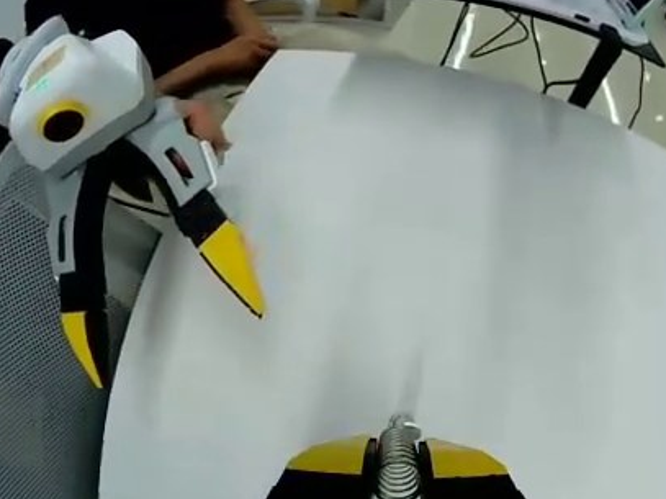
Range to point <409, 458>? Measure in inches. Digits only. -> 3.9
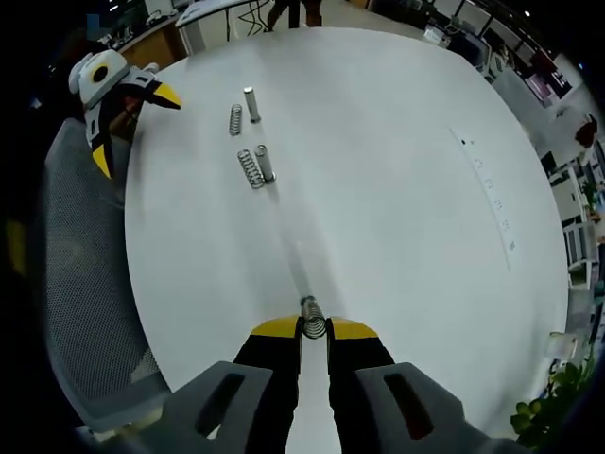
Range to point <231, 78>? Measure in inches. Digits only. -> 10.4
